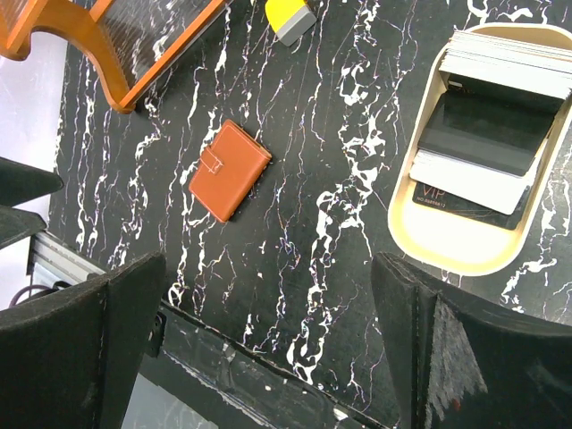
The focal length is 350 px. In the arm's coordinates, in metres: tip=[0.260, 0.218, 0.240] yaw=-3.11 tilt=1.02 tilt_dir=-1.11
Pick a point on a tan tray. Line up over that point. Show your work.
Tan tray: pixel (459, 245)
Going straight down, the gripper lands at: (389, 238)
Offset right in the picture ≈ 0.052 m
Offset up in the picture ≈ -0.007 m
Picture right, in the arm's axes = (cos(yaw), sin(yaw)) = (cos(-3.11), sin(-3.11)) = (-1.000, -0.032)
Picture up, in the arm's axes = (-sin(yaw), cos(yaw)) = (0.032, -1.000)
Move = offset right × picture right + offset up × picture up = 0.052 × (-1.000, -0.032) + (-0.007) × (0.032, -1.000) = (-0.052, 0.005) m
Target = tip + move = (0.260, 0.218) + (-0.052, 0.005) = (0.208, 0.223) m
Distance to move = √((-0.052)² + 0.005²) = 0.052 m
Lined up before the move (within 0.02 m)? 0.052 ≥ 0.02, so no
